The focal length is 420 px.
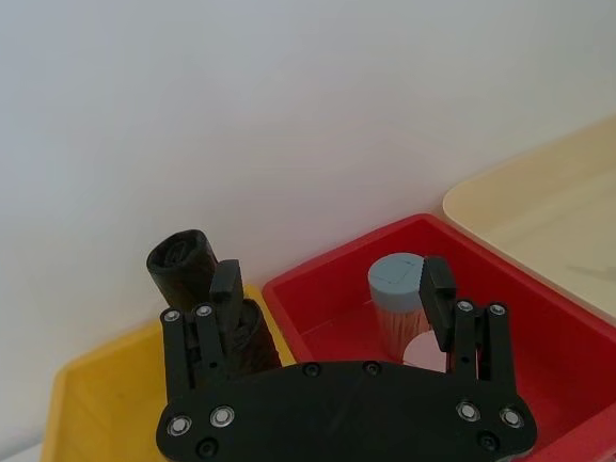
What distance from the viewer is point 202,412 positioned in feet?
0.35

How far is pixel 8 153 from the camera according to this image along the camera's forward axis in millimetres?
283

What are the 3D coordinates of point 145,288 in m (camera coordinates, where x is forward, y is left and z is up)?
(0.351, 0.135, -0.048)

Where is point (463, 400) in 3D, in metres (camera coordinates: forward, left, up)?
(0.105, -0.040, -0.043)

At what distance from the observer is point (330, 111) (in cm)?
36.6

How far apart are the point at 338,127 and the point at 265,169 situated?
0.08m

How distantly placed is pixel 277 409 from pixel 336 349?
0.30 meters

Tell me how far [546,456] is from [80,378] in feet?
1.13

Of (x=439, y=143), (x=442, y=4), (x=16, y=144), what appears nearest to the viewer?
(x=16, y=144)

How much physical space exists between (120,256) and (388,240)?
0.24 metres

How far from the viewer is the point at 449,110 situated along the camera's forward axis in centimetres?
41.6

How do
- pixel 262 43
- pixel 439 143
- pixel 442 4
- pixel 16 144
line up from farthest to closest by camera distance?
pixel 439 143
pixel 442 4
pixel 262 43
pixel 16 144

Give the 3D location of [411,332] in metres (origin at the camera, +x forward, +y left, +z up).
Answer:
(0.341, -0.085, -0.083)

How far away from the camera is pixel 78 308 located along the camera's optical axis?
0.34 m

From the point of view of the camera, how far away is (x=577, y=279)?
40.4 centimetres

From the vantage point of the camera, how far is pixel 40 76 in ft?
0.91

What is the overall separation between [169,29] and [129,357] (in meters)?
0.27

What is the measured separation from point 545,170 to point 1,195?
52.9 centimetres

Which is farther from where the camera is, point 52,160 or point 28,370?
point 28,370

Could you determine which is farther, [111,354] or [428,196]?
[428,196]

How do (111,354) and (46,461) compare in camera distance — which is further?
(111,354)

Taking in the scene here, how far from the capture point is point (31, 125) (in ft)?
0.93

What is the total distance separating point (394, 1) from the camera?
0.36 m
